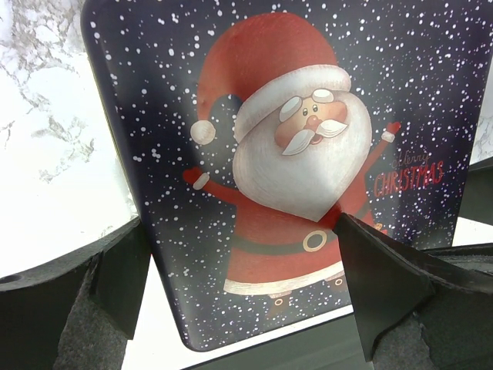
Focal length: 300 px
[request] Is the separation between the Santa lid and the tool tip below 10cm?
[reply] Yep.
